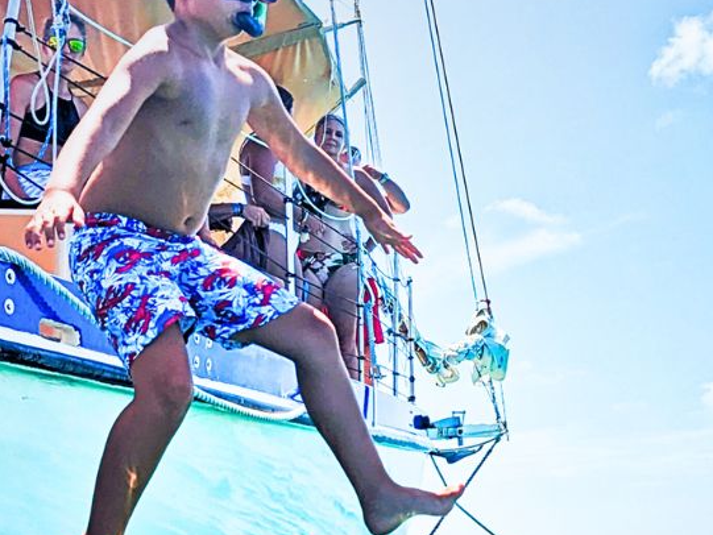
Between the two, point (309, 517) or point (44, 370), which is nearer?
point (44, 370)

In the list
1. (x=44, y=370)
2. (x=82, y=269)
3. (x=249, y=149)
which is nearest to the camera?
(x=82, y=269)

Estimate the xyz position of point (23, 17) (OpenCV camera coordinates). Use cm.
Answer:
(-225, -167, 735)

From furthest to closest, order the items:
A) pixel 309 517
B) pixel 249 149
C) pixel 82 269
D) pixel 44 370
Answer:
pixel 249 149
pixel 309 517
pixel 44 370
pixel 82 269

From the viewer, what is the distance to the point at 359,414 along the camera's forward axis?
2.78m

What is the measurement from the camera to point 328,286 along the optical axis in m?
5.70

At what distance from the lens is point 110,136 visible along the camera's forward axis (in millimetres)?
2548

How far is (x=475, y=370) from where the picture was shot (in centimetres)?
700

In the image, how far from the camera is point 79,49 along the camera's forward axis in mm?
4022

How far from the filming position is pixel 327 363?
2.71m

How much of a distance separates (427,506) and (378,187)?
3.64ft

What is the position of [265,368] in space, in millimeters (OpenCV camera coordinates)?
(-389, 441, 4465)

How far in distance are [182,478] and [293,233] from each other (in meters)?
1.63

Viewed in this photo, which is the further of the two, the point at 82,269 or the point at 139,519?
the point at 139,519

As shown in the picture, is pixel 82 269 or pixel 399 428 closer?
pixel 82 269

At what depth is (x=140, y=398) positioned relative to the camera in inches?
100

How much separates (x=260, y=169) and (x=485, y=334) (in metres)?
2.16

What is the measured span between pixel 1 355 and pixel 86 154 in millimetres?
884

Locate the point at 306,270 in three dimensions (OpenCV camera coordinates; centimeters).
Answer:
(-28, 3, 592)

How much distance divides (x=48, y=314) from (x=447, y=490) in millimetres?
1432

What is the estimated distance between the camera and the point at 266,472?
14.1 ft

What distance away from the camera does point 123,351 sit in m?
2.60

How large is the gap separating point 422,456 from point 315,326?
4284 mm
